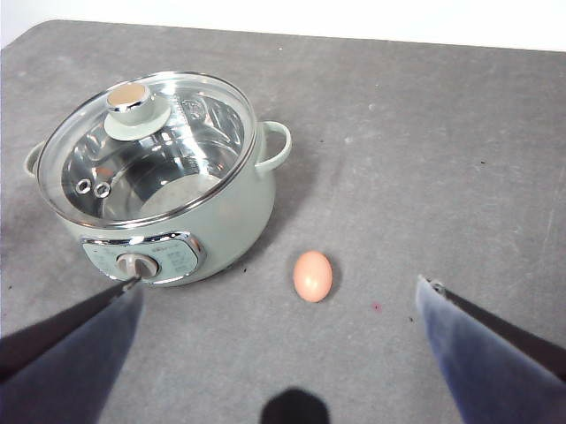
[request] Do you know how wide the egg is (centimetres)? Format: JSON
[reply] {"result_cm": 4.1}
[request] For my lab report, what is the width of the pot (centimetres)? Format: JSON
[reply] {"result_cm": 22.5}
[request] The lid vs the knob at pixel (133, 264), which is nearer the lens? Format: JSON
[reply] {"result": "knob"}
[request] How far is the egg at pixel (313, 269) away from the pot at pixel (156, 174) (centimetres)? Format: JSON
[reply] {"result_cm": 25.2}
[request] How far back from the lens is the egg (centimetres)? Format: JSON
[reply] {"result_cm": 42.7}
